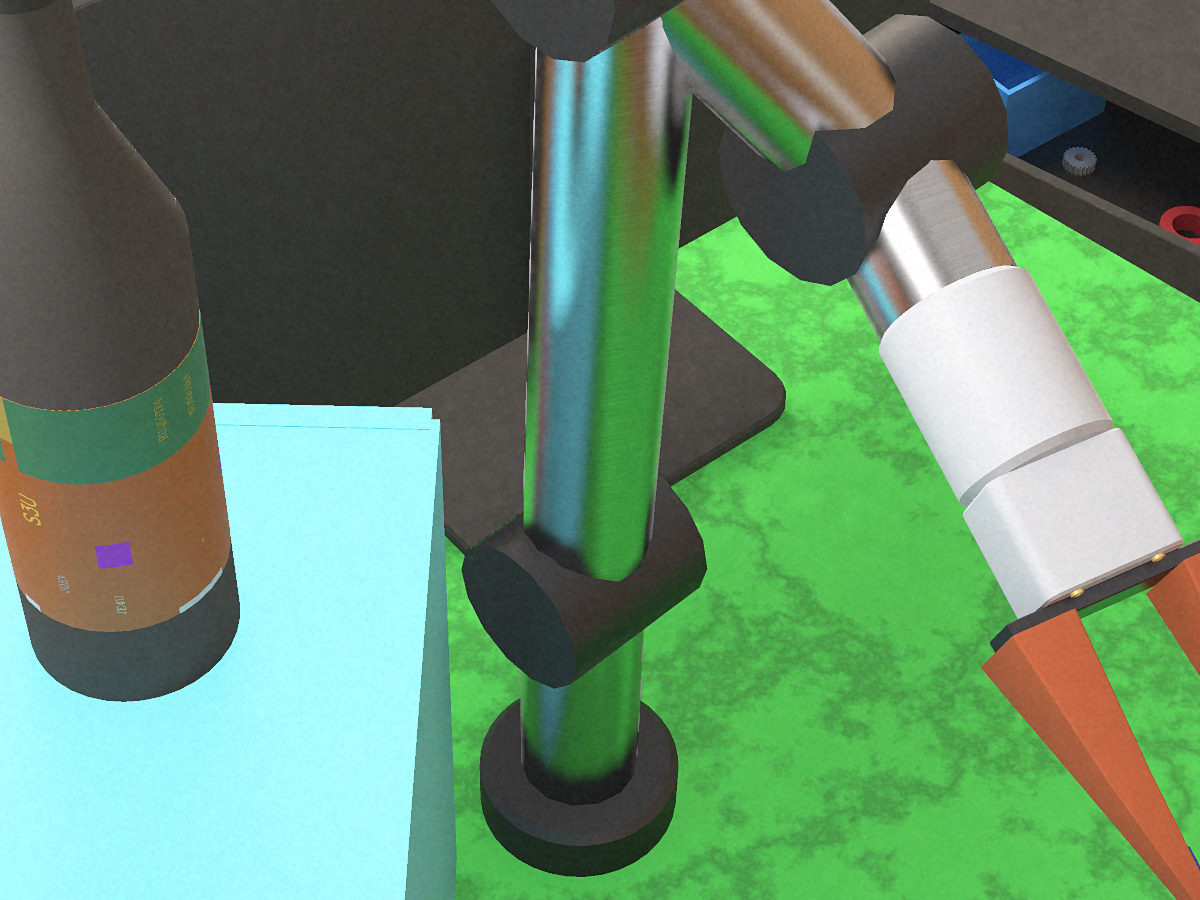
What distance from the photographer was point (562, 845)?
45.74 inches

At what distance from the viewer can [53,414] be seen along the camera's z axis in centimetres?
75.5

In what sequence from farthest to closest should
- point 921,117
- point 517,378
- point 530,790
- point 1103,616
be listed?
point 517,378
point 1103,616
point 530,790
point 921,117

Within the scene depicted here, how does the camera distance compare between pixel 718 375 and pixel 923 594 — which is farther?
pixel 718 375

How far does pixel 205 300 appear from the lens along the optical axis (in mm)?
1136

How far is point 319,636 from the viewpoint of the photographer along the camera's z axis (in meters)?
0.886

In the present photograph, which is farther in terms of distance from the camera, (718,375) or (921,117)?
(718,375)

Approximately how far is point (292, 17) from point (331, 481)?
0.782 feet

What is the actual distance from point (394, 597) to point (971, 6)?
1.418 meters

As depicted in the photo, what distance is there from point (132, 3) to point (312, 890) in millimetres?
389

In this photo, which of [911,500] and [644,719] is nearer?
[644,719]

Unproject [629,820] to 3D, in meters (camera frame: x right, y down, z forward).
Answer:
(0.014, 0.177, 1.166)

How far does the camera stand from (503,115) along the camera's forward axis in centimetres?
119.7

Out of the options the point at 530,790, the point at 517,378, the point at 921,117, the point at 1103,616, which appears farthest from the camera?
the point at 517,378

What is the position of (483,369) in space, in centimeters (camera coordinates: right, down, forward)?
(-6.7, -4.6, 140.2)

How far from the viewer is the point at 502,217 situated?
1245 millimetres

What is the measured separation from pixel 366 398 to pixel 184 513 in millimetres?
454

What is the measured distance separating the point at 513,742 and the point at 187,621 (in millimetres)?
373

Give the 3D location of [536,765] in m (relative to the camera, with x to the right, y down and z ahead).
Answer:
(-0.030, 0.150, 1.163)

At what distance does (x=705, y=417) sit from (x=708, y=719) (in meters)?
0.203

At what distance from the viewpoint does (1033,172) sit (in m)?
2.058

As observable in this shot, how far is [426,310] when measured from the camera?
1.251 m

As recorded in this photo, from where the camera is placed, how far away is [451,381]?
4.576 ft
